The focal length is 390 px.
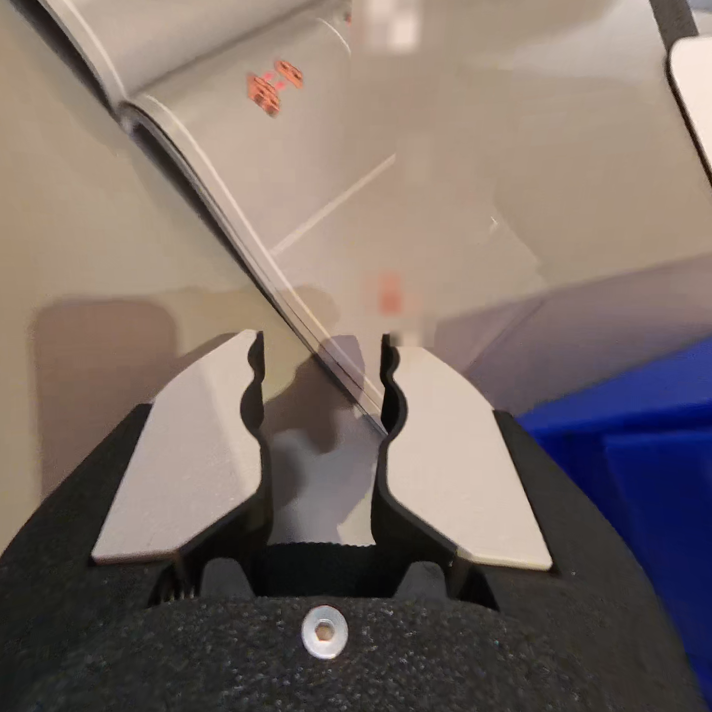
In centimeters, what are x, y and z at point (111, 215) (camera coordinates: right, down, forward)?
(-9.6, -5.5, 14.5)

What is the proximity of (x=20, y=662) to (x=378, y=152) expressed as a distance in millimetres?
210

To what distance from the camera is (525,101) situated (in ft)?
0.802

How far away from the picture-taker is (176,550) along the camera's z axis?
6.0 centimetres

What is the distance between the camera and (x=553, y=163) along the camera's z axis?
9.66 inches

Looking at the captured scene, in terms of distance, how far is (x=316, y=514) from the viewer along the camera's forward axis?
15.8cm

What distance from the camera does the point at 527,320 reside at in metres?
0.218

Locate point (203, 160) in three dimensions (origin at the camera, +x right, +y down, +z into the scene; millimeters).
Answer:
(-58, -73, 143)

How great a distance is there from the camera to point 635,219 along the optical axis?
0.266 meters

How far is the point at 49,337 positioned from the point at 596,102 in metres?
0.338

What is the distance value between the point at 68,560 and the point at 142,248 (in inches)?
4.90

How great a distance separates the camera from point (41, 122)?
14.0cm

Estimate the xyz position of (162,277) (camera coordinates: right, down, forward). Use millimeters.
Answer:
(-77, -31, 149)

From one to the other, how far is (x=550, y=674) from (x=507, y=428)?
0.163ft

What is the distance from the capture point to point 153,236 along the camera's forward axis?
0.150 metres

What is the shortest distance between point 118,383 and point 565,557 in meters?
0.144

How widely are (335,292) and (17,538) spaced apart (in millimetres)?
138

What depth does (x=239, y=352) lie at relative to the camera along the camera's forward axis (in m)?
0.110
